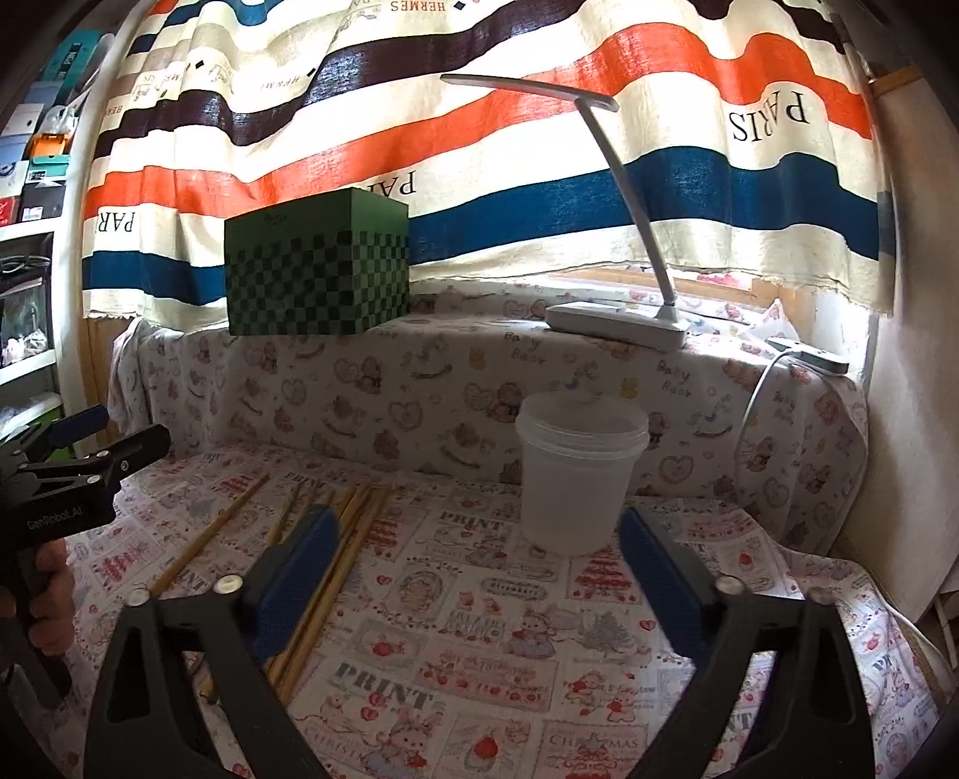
Find the true width of the white plastic cup at (584, 444). I need it in mm. Roughly is fine.

77 mm

Which is nearer to us in this shot, the green checkered box at (317, 263) or the white plastic cup at (584, 444)?

the white plastic cup

what is distance of the striped cloth at (474, 174) to the camera
I need it in mm. Roughly is fine.

370 mm

